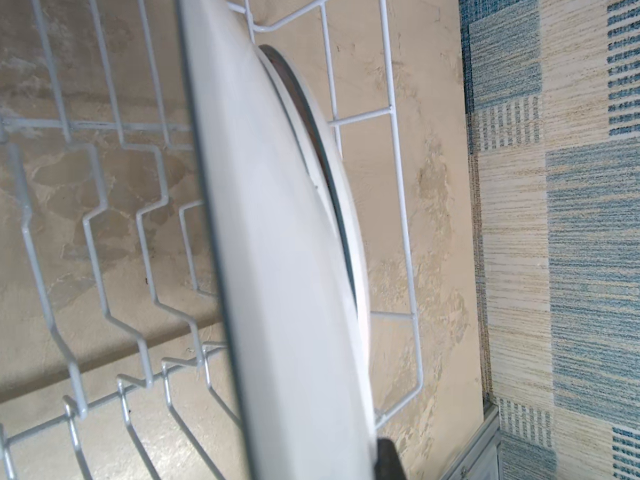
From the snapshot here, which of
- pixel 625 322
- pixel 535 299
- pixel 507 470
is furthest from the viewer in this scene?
pixel 507 470

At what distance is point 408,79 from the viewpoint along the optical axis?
0.45m

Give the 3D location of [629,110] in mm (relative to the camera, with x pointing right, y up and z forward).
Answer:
(415, 163, 440)

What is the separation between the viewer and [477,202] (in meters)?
0.62

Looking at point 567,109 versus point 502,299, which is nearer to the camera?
point 567,109

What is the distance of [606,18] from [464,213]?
301mm

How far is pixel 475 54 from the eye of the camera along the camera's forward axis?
590 mm

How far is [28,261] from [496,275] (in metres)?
0.62

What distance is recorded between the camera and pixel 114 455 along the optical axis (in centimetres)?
24.4

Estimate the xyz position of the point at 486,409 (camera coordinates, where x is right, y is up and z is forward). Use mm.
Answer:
(319, -304, 640)

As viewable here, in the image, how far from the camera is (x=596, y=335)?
0.50 metres

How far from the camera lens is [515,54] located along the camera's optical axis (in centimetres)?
54.2

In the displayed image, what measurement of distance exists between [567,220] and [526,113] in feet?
0.56

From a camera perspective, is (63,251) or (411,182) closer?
(63,251)

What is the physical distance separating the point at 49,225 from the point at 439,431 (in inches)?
20.09

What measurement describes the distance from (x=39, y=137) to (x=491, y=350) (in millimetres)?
683

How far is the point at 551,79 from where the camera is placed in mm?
507

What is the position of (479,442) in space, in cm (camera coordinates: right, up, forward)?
(28.4, -33.6, 59.2)

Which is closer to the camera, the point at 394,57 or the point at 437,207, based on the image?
the point at 394,57

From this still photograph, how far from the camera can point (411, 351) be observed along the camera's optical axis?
1.506 feet

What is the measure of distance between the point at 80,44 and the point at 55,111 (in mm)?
42

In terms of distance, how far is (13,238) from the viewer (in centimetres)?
21.7

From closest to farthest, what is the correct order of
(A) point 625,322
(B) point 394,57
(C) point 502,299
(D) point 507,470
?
(B) point 394,57
(A) point 625,322
(C) point 502,299
(D) point 507,470
